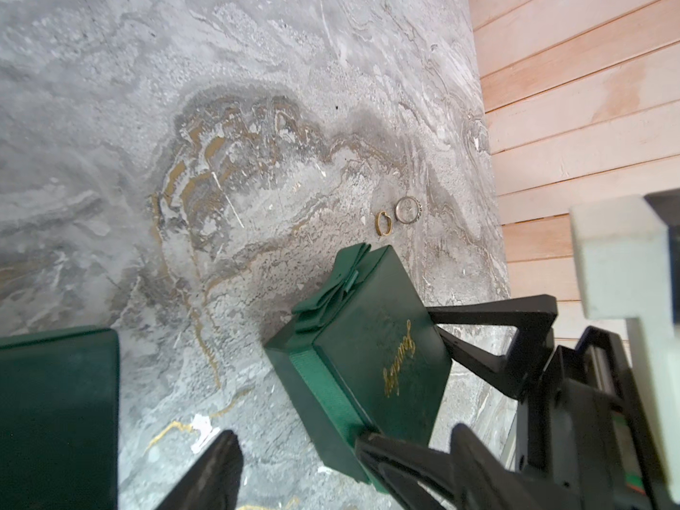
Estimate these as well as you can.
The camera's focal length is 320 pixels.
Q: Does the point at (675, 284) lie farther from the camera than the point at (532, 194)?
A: No.
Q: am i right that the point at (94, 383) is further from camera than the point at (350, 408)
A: No.
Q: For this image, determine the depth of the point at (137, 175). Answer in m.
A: 0.12 m.
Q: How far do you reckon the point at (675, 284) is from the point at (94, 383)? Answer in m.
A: 0.15 m.
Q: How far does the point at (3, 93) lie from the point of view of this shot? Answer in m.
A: 0.10 m.
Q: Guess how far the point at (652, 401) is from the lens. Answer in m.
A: 0.10 m.
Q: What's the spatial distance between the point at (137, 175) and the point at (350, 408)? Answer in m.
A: 0.12 m.
